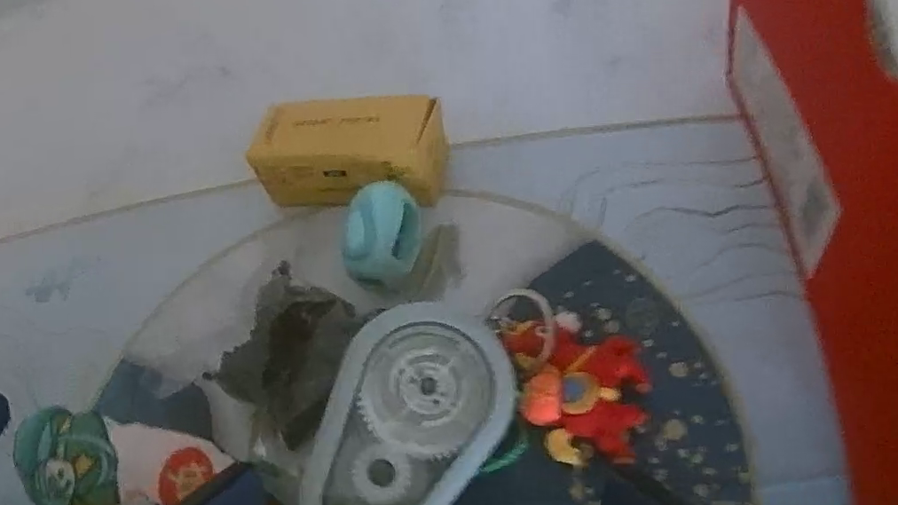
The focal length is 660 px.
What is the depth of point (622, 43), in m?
0.28
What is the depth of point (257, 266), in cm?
26.0
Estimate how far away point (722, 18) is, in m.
0.28
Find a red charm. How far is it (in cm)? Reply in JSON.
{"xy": [579, 393], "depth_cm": 18.9}
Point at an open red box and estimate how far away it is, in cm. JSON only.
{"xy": [894, 264], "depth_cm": 13.3}
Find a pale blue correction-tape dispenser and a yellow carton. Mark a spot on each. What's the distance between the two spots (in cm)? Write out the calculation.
Pale blue correction-tape dispenser: at (406, 433), depth ≈ 18.7 cm
Yellow carton: at (349, 149), depth ≈ 23.7 cm
Offset across the image ≈ 9.8 cm
Depth offset = 23.7 − 18.7 = 5.0 cm
Distance = √(offset across the image² + depth offset²) = √(9.8² + 5.0²) = 11.0 cm
